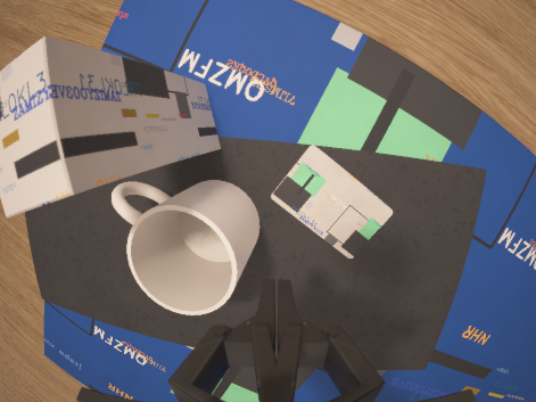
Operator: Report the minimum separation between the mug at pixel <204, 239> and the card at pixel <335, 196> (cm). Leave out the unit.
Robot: 1.5
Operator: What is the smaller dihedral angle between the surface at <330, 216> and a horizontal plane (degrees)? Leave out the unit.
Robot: 0
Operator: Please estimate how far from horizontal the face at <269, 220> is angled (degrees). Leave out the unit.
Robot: 0
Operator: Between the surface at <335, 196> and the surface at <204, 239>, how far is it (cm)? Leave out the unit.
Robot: 11.5
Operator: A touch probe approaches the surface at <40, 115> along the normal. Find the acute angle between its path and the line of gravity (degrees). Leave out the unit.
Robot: 0
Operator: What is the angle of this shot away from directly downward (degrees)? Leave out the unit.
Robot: 16
